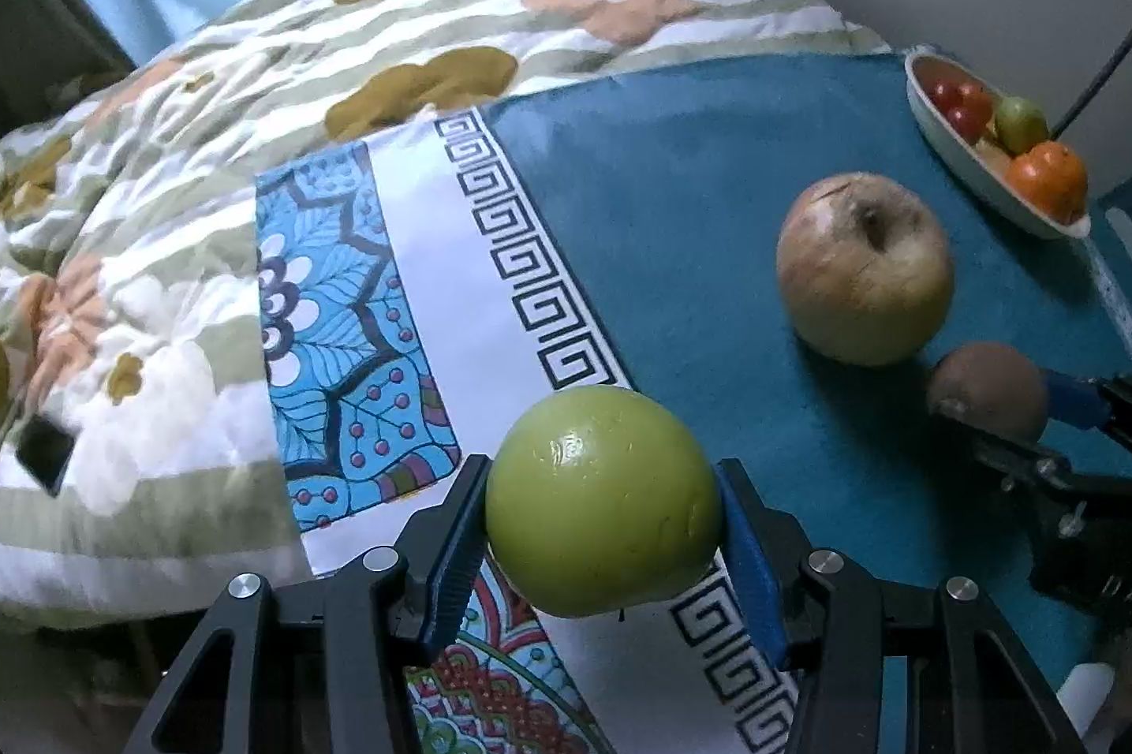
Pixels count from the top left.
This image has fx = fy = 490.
Moving a pointer leftward across the image, is the green apple at pixel (601, 500) reached after the large pale apple at pixel (865, 267)?
a) yes
b) no
a)
From the camera's view, the space between the large pale apple at pixel (865, 267) and the green apple at pixel (601, 500) lies on which side of the large pale apple at pixel (865, 267), right or left?
a) right
b) left
b)
If a second camera were placed far out along the first camera's view direction, facing back at it, which object would it see as closer, the green apple at pixel (601, 500) or the large pale apple at pixel (865, 267)?
a) the large pale apple
b) the green apple
a)
With +z pointing forward from the camera, does the green apple at pixel (601, 500) have the lesser z coordinate compared with the large pale apple at pixel (865, 267)?
a) no
b) yes
b)
Turn this picture through a full turn: is the white oval bowl at pixel (964, 157) then on the left or right of it?
a) right
b) left
a)
If a loop walks image rows from top to bottom, which of the green apple at pixel (601, 500) or the large pale apple at pixel (865, 267) does it hit first?
a) the large pale apple
b) the green apple
a)
